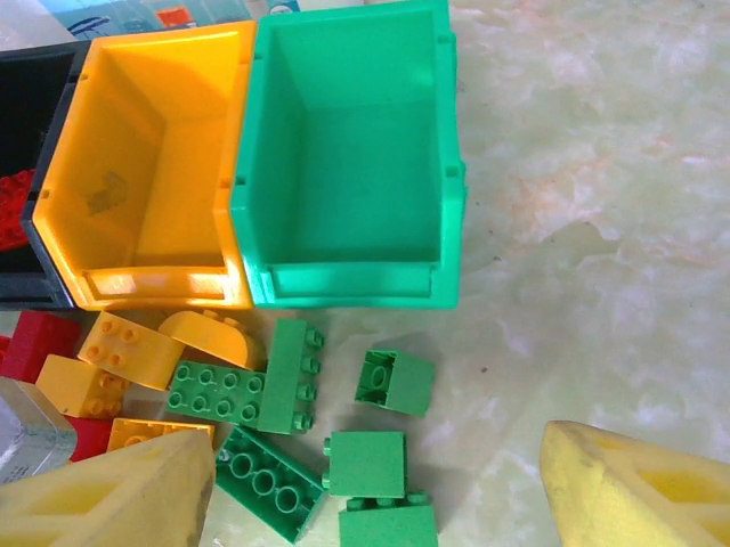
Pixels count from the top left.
Operator: Is the green cube farther from the camera than the green bin at (348, 172), or is it the other way around? Answer in a sentence.
Robot: Measured from the camera, the farther of the green cube and the green bin at (348, 172) is the green bin.
Operator: Is the black bin at (25, 108) or the loose legos the nearer one? Answer in a sentence.
Robot: Out of the black bin at (25, 108) and the loose legos, closest to the camera is the loose legos.
Operator: Does the green cube measure less than 2 cm from side to side? True or false?
Robot: false
Operator: Which would the camera see as farther away: the table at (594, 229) or the orange-yellow bin at (148, 172)? Answer in a sentence.
Robot: Depth comparison of the table and the orange-yellow bin at (148, 172): the farther is the orange-yellow bin.
